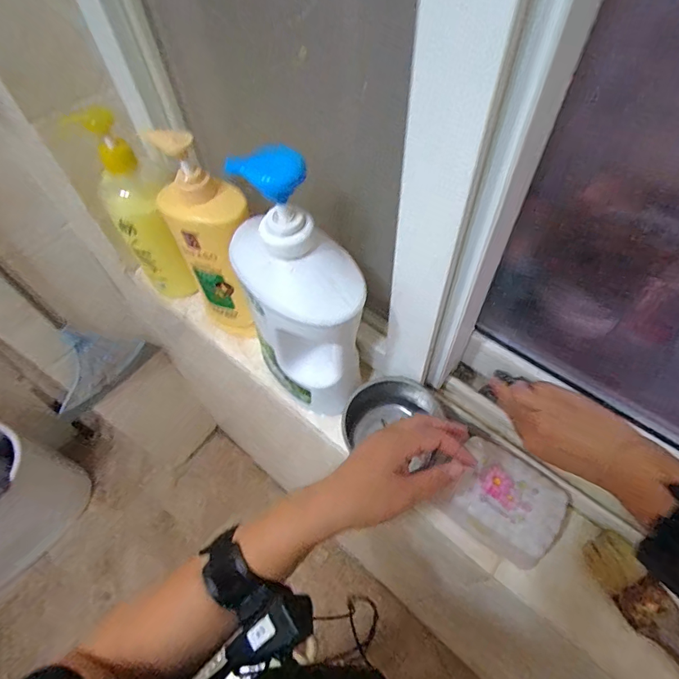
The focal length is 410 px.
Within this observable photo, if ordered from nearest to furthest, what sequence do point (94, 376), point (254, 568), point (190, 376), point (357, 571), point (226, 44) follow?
point (254, 568), point (226, 44), point (94, 376), point (357, 571), point (190, 376)

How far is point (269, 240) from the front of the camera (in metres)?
0.310

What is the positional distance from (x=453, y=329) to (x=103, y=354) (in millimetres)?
880

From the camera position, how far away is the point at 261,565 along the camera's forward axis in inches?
11.86

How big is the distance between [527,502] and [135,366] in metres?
0.925

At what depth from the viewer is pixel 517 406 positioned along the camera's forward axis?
0.399 metres

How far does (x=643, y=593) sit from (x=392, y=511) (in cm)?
25.8

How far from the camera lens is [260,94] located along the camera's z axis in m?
0.484

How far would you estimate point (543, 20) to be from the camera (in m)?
0.184

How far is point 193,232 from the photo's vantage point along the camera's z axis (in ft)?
1.288

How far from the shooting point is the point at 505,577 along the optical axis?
0.387m

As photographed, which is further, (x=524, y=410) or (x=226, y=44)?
(x=226, y=44)

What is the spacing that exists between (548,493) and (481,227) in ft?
0.864

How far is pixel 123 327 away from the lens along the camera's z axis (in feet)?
3.159

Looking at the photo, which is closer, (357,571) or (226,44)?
(226,44)

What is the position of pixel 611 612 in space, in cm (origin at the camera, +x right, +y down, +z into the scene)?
(24.2, 24.3, 36.4)

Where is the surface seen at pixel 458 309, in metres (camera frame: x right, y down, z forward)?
(0.103, -0.026, 0.354)

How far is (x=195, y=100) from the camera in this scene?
0.452m

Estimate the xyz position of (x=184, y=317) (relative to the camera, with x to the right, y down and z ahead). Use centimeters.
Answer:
(-22.1, -3.1, 58.0)

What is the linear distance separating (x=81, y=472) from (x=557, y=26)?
1659 millimetres

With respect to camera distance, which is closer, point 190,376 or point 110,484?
point 190,376

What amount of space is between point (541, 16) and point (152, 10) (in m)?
0.387

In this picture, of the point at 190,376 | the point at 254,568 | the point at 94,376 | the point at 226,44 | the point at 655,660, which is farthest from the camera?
the point at 190,376
